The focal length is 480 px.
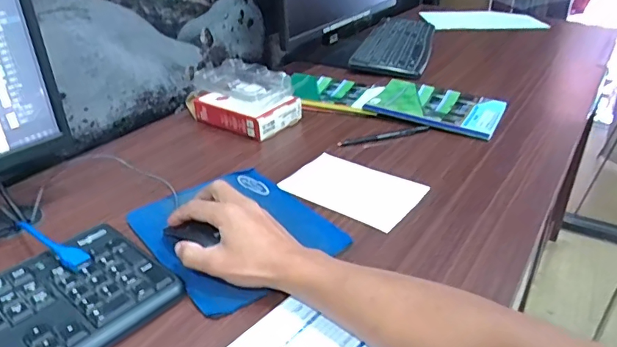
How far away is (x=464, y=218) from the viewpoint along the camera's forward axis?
57.3 cm

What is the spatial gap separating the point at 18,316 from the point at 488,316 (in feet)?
1.240

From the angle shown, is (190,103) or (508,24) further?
(508,24)

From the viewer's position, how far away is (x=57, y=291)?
0.427 m

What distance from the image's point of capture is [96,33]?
708mm

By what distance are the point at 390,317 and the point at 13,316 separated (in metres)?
0.315

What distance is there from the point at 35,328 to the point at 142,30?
0.523m

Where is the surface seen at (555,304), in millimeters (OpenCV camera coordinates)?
(758, 400, 1462)

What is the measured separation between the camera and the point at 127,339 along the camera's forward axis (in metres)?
0.398

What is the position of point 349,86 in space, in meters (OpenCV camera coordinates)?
(0.080, -0.168, 0.918)

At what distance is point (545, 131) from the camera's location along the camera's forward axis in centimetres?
83.3

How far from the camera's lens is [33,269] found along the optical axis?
453 mm

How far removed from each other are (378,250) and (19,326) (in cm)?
33.8

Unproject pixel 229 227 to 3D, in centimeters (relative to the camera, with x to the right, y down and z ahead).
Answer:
(-7.3, 5.0, 43.7)

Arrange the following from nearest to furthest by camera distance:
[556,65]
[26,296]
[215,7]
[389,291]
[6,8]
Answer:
1. [389,291]
2. [26,296]
3. [6,8]
4. [215,7]
5. [556,65]

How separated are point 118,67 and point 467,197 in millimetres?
560

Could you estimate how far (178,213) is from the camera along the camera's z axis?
47.7 cm

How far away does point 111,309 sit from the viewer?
40.9cm

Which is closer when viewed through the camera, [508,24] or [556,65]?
[556,65]

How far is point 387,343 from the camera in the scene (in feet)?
1.180

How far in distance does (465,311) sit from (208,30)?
0.726 m

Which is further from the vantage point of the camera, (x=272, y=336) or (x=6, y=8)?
(x=6, y=8)

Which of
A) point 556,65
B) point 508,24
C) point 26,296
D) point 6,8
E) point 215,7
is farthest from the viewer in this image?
point 508,24
